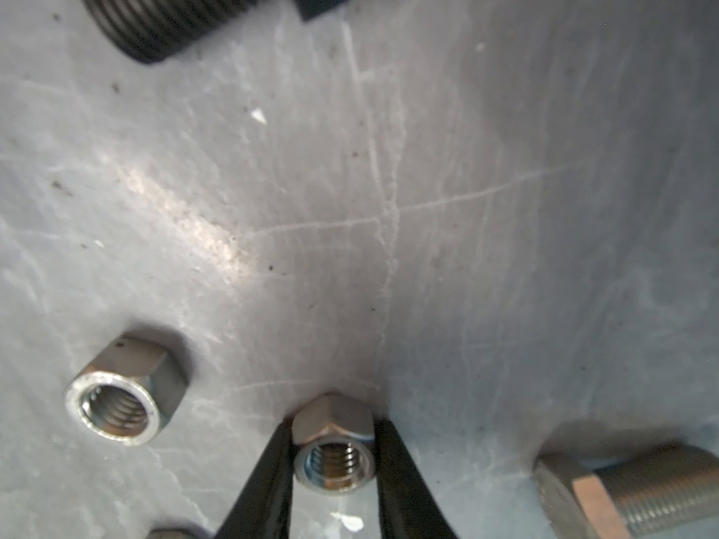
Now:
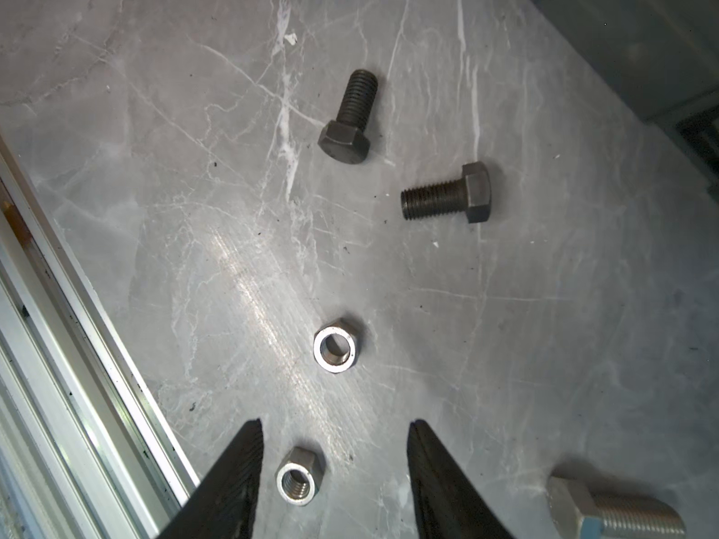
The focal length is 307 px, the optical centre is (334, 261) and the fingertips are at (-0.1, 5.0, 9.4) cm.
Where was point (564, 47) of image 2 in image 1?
out of view
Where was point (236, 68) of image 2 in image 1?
out of view
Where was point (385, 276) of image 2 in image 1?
[174, 225]
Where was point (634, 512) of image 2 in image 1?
[668, 487]
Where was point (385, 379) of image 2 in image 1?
[251, 407]
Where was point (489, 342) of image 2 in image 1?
[419, 297]
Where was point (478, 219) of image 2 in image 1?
[321, 3]
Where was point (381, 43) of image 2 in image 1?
out of view
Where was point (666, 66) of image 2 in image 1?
out of view
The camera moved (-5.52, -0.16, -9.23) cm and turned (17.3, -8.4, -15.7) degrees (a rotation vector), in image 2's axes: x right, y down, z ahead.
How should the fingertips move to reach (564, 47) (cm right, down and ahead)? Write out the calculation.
In image 1: out of view, so can't triangulate
Depth by eye ≈ 14.9 cm
Right of the camera ≈ 11.2 cm
Down from the camera ≈ -9.7 cm
From the fingertips = (right, down, depth) − fingertips = (11.2, -9.7, 14.9) − (-0.1, 5.0, 9.4) = (11.3, -14.7, 5.5) cm
Would the fingertips close on that exact spot? no
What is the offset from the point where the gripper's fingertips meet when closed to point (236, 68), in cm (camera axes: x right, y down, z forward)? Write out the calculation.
In image 1: out of view, so can't triangulate
Depth by eye ≈ 18.3 cm
Right of the camera ≈ -5.8 cm
Down from the camera ≈ -10.8 cm
From the fingertips = (right, down, depth) − fingertips = (-5.8, -10.8, 18.3) − (-0.1, 5.0, 9.4) = (-5.7, -15.8, 8.9) cm
Would the fingertips close on that exact spot? no
